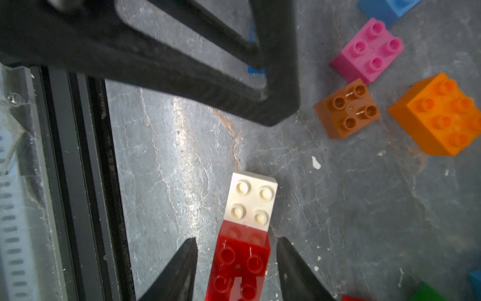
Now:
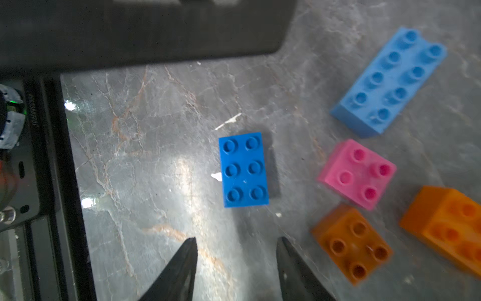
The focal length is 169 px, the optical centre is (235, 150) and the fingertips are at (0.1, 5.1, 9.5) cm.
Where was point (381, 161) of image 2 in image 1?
[391, 38]
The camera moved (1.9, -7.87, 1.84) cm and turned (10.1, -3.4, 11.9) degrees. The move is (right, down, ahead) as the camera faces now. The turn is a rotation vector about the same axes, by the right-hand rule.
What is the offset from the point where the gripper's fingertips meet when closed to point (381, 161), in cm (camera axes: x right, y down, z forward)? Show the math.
Same point in image 1: (391, 38)
Lens distortion: small
Corrected for the turn = (391, 38) rotated by (-10.1, 3.4, -11.9) degrees = (369, 45)
Shift in y = 45 − 161 = -116 px
Pixels from centre = 45 − 150 = -105 px
Depth = (focal length × move down − pixels from centre × move ahead) ÷ shift = (169 × (-7.87) − (-105) × 1.84) ÷ (-116) = (-1330.03 − (-193.2)) ÷ (-116) = -1136.83 ÷ (-116) = 9.8 cm
Right of the camera = (x − centre x) × depth ÷ focal length = (381 − 235) × 9.8 ÷ 169 = 8.5 cm
Down from the camera = (y − centre y) × depth ÷ focal length = (161 − 150) × 9.8 ÷ 169 = 0.6 cm
From the fingertips = (right, down, depth) − fingertips = (8.5, 0.6, 9.8) − (0.1, 5.1, 9.5) = (8.4, -4.5, 0.3) cm
If I closed now, would that point be between the fingertips? no
